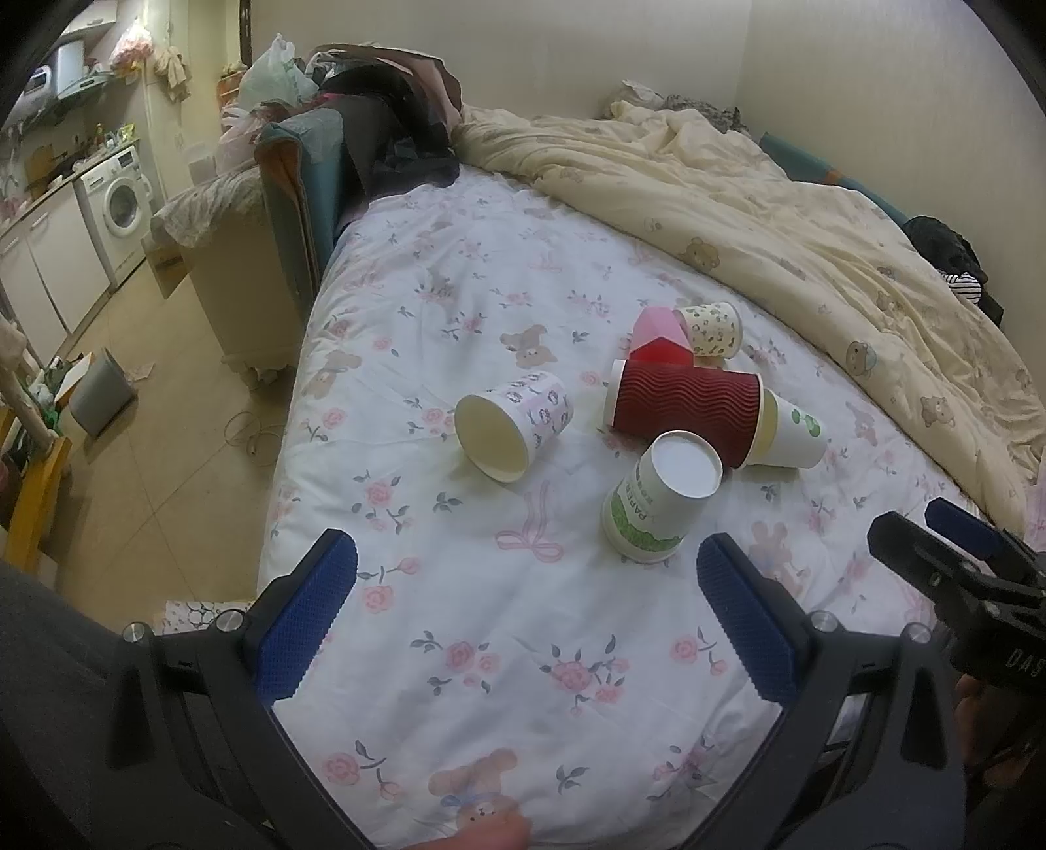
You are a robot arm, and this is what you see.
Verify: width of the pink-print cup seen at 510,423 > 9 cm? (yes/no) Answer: No.
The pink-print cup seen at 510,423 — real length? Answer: 8.9 cm.
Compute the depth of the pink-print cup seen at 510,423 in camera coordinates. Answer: 26.1 cm.
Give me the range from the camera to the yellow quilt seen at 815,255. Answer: 56.6 cm.
